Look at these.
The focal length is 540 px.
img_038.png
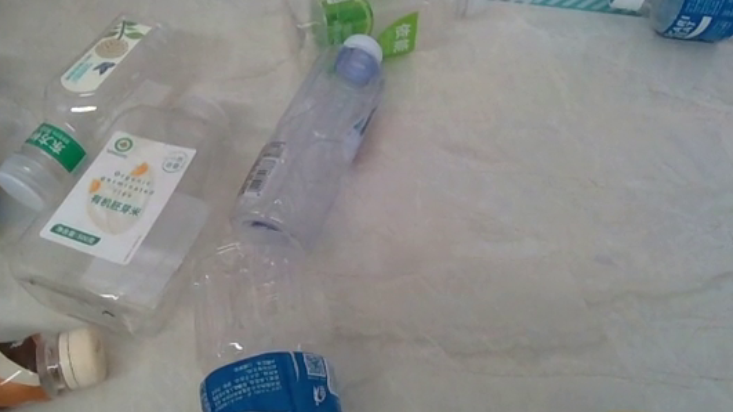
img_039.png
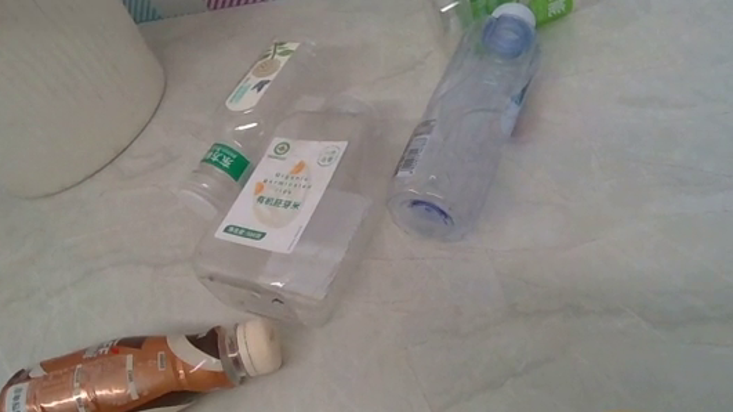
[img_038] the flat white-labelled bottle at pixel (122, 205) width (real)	8cm
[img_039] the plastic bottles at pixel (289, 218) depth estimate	33cm
